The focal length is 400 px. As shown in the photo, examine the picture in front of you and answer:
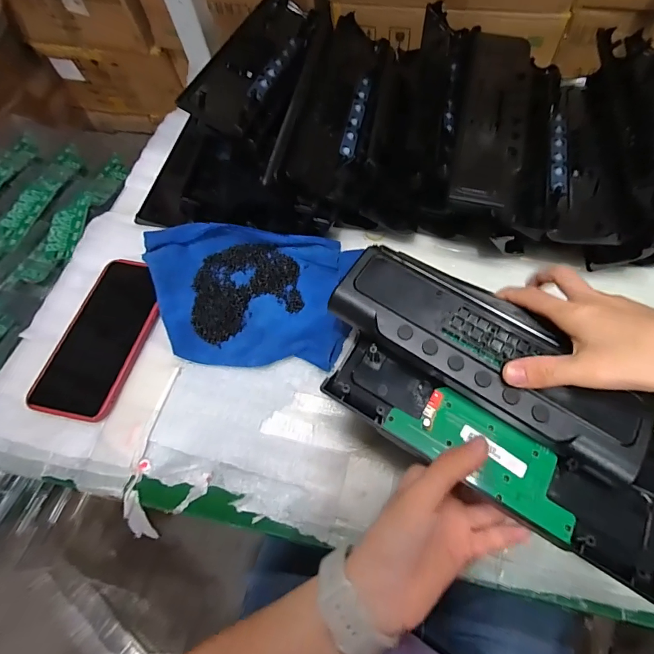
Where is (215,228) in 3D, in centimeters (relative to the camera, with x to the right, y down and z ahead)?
(-12.0, -11.3, 45.1)

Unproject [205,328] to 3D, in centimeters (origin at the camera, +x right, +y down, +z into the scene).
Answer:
(-11.8, -0.3, 42.2)

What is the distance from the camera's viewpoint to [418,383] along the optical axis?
32.7 cm

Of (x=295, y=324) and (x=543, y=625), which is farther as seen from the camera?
(x=543, y=625)

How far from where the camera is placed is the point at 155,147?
1.764 ft

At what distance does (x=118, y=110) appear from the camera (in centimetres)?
158.8

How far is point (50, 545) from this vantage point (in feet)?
1.93

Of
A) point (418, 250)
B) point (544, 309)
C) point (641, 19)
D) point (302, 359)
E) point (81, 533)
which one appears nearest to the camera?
point (544, 309)

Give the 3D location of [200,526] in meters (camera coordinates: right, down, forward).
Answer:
(-0.295, 0.468, 1.067)

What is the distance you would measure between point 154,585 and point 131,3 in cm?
155.3

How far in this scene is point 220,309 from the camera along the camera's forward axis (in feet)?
1.41

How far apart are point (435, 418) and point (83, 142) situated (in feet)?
2.79

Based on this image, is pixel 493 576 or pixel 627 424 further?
pixel 493 576

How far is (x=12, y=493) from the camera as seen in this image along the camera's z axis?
20.89 inches

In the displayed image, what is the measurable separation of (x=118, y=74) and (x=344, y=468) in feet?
5.57

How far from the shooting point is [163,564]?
104.9 centimetres

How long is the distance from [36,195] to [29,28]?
1.09 meters

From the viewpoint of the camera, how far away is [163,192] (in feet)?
1.67

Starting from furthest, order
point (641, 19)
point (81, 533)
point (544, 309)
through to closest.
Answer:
point (81, 533) > point (641, 19) > point (544, 309)

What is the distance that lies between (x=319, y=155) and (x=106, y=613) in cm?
78.3

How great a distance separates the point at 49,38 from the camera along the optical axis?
1380 millimetres

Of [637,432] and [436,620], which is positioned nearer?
[637,432]

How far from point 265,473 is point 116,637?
0.56 m
